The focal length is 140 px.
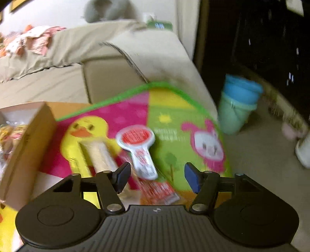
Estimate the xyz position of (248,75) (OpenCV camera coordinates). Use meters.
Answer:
(1.670, -0.999, 2.126)

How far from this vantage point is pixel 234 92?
0.82m

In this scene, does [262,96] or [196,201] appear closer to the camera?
[196,201]

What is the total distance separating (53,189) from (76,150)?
149mm

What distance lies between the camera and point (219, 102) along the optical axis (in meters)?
0.98

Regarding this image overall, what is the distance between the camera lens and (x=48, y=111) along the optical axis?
21.6cm

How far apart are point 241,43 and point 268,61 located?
0.85 meters

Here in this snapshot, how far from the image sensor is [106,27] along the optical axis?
0.67 m

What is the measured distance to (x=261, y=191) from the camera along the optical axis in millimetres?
58

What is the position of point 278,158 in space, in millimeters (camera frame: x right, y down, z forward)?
(1040, 238, 897)

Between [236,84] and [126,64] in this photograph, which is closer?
[126,64]

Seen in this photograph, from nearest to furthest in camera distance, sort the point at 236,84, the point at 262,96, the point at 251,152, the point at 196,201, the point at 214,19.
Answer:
the point at 196,201
the point at 214,19
the point at 236,84
the point at 251,152
the point at 262,96

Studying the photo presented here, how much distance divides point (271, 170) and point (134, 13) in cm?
153.7

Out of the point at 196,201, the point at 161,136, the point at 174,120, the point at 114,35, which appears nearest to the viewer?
the point at 196,201

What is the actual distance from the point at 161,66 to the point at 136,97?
0.290ft

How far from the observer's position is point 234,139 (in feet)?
3.39

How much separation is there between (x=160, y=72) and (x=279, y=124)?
5.700 ft

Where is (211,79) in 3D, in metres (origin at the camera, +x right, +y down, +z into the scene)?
(0.298, -0.282, 0.721)

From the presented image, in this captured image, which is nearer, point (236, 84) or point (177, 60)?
point (177, 60)

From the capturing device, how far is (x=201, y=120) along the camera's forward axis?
0.30m

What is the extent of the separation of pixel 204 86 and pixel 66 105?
13.32 inches

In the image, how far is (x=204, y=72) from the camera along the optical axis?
638mm

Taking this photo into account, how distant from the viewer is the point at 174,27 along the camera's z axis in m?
0.56
